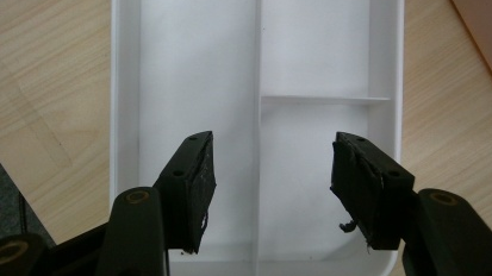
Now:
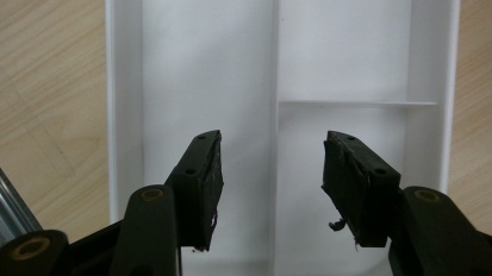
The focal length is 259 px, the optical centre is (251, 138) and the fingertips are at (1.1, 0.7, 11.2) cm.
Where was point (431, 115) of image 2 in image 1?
[386, 110]
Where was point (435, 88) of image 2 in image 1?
[388, 86]
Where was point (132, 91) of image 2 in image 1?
[131, 88]
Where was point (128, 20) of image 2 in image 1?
[128, 25]
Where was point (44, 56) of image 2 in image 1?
[47, 55]
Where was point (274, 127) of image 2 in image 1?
[257, 121]
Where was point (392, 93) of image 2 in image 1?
[356, 91]
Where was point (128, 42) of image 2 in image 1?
[128, 44]
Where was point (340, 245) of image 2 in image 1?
[318, 226]
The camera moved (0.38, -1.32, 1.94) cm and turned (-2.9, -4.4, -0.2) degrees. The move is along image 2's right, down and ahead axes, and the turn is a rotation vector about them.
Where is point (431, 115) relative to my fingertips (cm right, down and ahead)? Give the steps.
In image 1: (386, 110)
Lens distortion: small
With the camera's turn undone = (386, 110) rotated by (2.9, 4.4, 0.2) degrees = (414, 96)
Shift in y = 96 - 115 = -19 px
Pixels from centre = 96 - 138 = -42 px
Depth = (focal length * move down - pixels from centre * move ahead) / shift = (259 * (-1.32) - (-42) * 1.94) / (-19) = (-341.88 - (-81.48)) / (-19) = -260.4 / (-19) = 13.7 cm
Right of the camera ~ 9.7 cm
Down from the camera ~ -1.2 cm
From the fingertips = (right, down, depth) - fingertips = (9.7, -1.2, 13.7) - (1.1, 0.7, 11.2) = (8.6, -1.9, 2.5) cm
Between the fingers? no
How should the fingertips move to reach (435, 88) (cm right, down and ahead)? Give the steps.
In image 1: (388, 86)
Lens distortion: small
With the camera's turn undone = (388, 86) rotated by (2.9, 4.4, 0.2) degrees = (417, 70)
Shift in x = 417 - 435 = -18 px
Pixels from centre = 417 - 251 = 166 px
Depth = (focal length * move right - pixels from centre * move ahead) / shift = (259 * 0.38 - 166 * 1.94) / (-18) = (98.42 - 322.04) / (-18) = -223.62 / (-18) = 12.4 cm
Right of the camera = (x - centre x) * depth / focal length = (435 - 251) * 12.4 / 259 = 8.8 cm
Down from the camera = (y - centre y) * depth / focal length = (88 - 138) * 12.4 / 259 = -2.4 cm
From the fingertips = (right, down, depth) - fingertips = (8.8, -2.4, 12.4) - (1.1, 0.7, 11.2) = (7.7, -3.1, 1.2) cm
Between the fingers? no
